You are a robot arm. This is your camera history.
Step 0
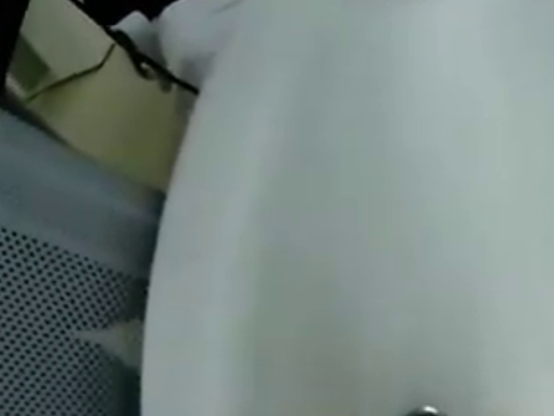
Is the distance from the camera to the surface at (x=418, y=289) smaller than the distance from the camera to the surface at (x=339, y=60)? yes
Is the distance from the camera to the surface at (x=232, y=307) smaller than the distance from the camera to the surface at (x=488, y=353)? no
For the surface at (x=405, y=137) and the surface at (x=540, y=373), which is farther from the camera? surface at (x=405, y=137)
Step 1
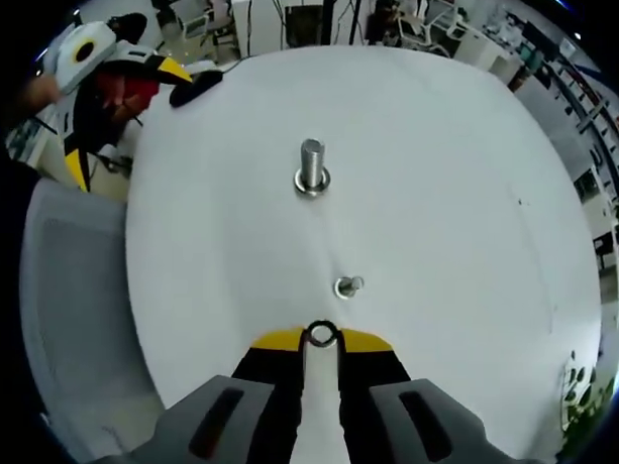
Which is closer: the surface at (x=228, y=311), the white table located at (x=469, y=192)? surface at (x=228, y=311)
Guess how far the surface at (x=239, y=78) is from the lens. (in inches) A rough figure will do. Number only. 12
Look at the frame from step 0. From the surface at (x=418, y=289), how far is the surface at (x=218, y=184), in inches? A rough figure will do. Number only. 4
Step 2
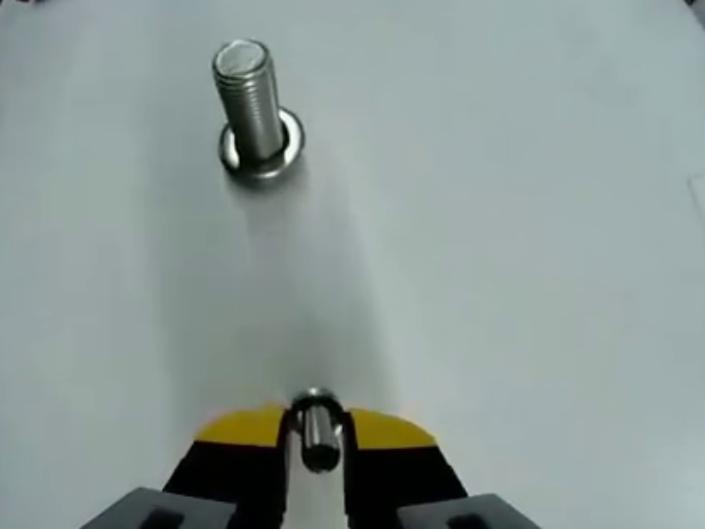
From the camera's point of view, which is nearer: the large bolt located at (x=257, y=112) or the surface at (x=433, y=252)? large bolt located at (x=257, y=112)
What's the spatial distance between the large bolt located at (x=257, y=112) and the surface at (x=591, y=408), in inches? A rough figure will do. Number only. 8
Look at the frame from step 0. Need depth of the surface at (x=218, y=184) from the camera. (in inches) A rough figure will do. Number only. 7
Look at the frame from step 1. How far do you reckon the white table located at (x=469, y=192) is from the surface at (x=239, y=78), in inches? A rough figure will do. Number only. 16
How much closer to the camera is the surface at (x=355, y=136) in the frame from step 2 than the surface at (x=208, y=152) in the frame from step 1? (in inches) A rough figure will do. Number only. 3
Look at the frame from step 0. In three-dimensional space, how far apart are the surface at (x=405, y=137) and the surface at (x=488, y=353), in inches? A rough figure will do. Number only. 4
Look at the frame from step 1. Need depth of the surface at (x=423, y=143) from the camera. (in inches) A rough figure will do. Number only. 10
